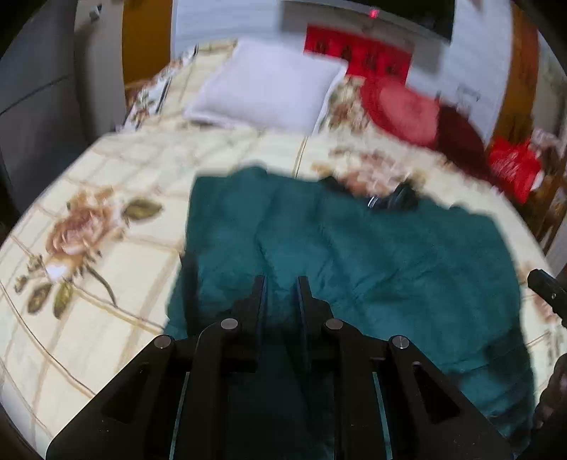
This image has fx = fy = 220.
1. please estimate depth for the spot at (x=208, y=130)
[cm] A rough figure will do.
Roughly 50 cm from the viewpoint.
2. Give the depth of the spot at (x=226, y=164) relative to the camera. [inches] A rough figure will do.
Close to 15 in.
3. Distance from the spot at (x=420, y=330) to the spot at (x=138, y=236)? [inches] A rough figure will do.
About 13 in apart.
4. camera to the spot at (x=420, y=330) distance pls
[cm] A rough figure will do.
Its depth is about 14 cm.
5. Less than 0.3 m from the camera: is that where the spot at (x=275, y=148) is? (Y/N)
N
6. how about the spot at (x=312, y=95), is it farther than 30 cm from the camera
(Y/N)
Y
